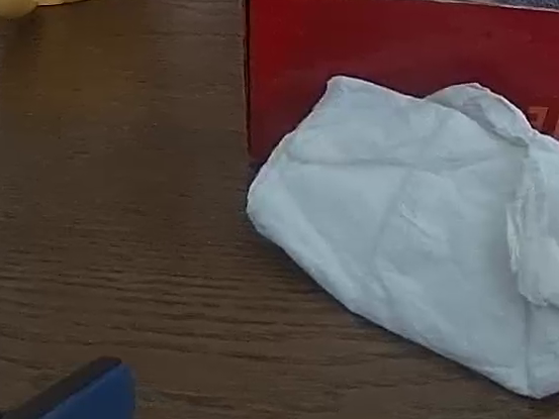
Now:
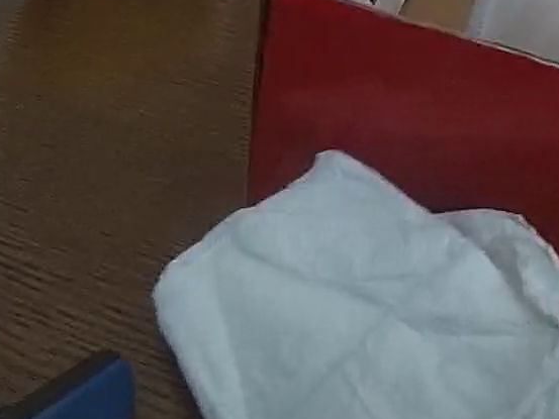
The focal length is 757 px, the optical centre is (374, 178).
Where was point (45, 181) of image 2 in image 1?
[89, 177]
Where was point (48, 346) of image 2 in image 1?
[139, 280]
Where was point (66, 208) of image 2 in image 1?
[113, 191]
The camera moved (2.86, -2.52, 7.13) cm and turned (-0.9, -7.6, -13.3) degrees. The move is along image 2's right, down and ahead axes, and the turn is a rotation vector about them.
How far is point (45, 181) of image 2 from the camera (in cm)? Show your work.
Same point in image 1: (89, 177)
Lens distortion: too large to triangulate
Depth by eye ≈ 20.1 cm
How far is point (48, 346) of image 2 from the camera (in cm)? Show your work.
Same point in image 1: (139, 280)
Lens distortion: too large to triangulate
Depth by eye ≈ 16.1 cm
